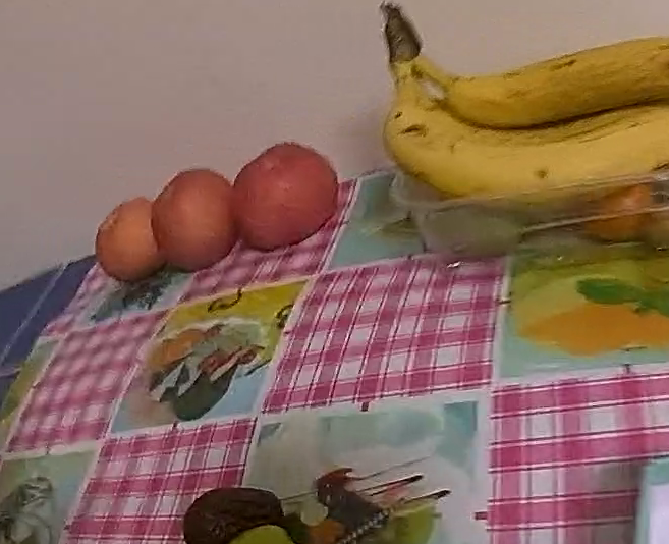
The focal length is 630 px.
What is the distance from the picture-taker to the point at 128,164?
58.9cm

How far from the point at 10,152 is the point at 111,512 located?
0.464m

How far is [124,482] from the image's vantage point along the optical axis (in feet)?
1.112

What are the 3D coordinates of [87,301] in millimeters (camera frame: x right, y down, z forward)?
(-239, 15, 571)

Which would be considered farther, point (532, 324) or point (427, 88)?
point (427, 88)

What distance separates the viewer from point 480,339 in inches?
11.89

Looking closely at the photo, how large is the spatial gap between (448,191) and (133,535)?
24.5 cm

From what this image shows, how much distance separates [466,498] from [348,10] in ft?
1.213

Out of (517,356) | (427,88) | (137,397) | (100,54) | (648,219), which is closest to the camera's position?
(517,356)

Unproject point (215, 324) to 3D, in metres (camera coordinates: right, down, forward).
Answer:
(-0.081, 0.032, 0.419)

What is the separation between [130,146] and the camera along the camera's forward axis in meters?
0.577

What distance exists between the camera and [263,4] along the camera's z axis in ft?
1.540

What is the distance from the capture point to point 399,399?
292 millimetres

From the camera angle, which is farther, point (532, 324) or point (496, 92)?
point (496, 92)

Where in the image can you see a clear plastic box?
(559, 211)

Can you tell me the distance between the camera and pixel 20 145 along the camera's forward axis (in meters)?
0.610

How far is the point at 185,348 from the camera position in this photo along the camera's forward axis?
1.341 ft

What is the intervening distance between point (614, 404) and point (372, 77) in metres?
0.333
